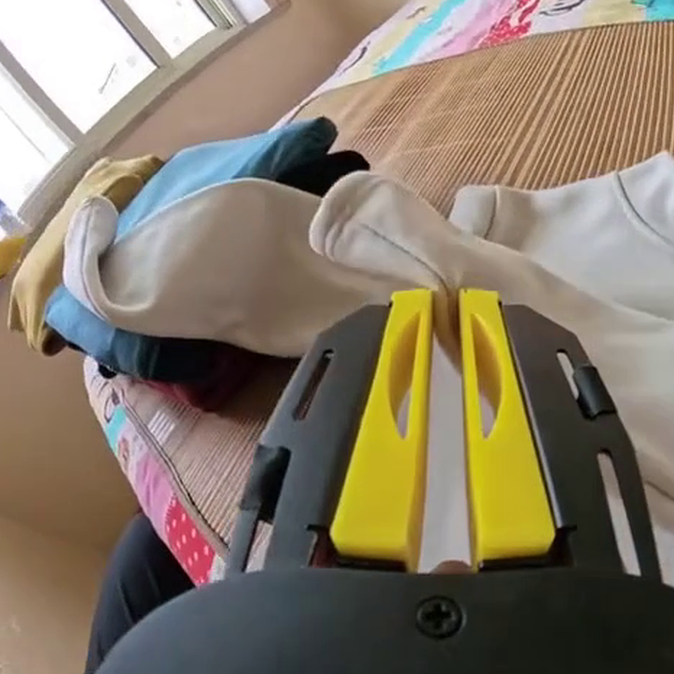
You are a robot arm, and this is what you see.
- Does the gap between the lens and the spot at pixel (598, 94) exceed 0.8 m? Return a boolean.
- False
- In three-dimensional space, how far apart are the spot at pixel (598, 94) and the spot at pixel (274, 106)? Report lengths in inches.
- Just about 57.3 in.
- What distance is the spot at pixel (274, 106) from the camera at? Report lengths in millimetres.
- I'd estimate 1525 mm.
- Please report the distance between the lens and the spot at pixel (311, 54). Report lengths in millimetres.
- It's about 1544 mm away.
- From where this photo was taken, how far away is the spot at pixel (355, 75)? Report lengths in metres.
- About 0.954 m.
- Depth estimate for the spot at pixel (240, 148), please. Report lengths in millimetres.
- Looks like 416 mm.
